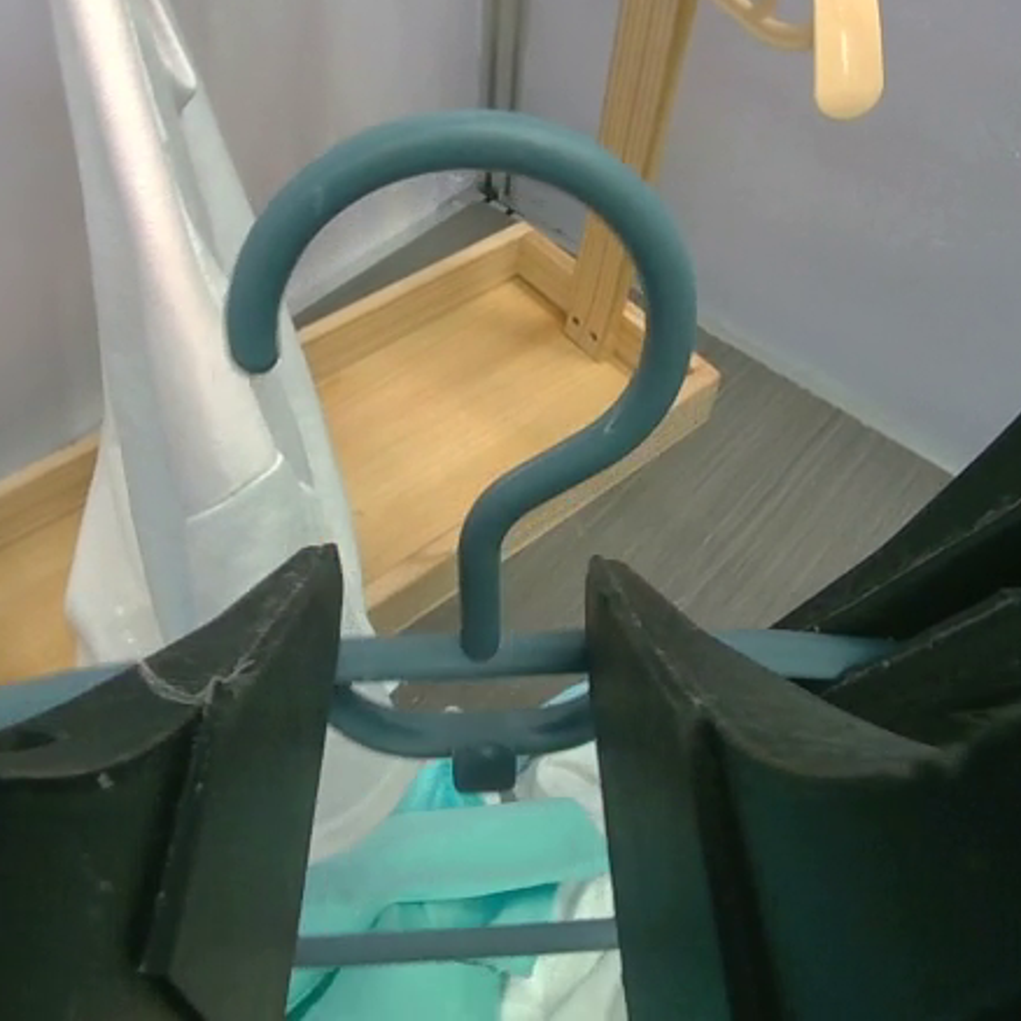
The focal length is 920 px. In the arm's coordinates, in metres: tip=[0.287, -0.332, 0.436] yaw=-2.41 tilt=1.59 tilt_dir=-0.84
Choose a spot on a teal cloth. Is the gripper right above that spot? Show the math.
Teal cloth: pixel (451, 863)
Going straight down, the gripper lands at: (460, 569)
Gap right in the image ~ -0.003 m
Gap up in the image ~ 0.031 m (measured parallel to the ground, though from here the point appears below the landing spot)
Image right, in the arm's axes = (cos(yaw), sin(yaw)) = (cos(-2.41), sin(-2.41)) = (-0.744, -0.668)
Image up, in the arm's axes = (-sin(yaw), cos(yaw)) = (0.668, -0.744)
Move = gap right * image right + gap up * image up = -0.003 * (-0.744, -0.668) + 0.031 * (0.668, -0.744) = (0.023, -0.021) m
Target = tip + move = (0.287, -0.332) + (0.023, -0.021) = (0.310, -0.353) m
Length of the move = sqrt(0.023**2 + (-0.021)**2) = 0.031 m
Lined up (within 0.02 m)? 0.031 >= 0.02, so no
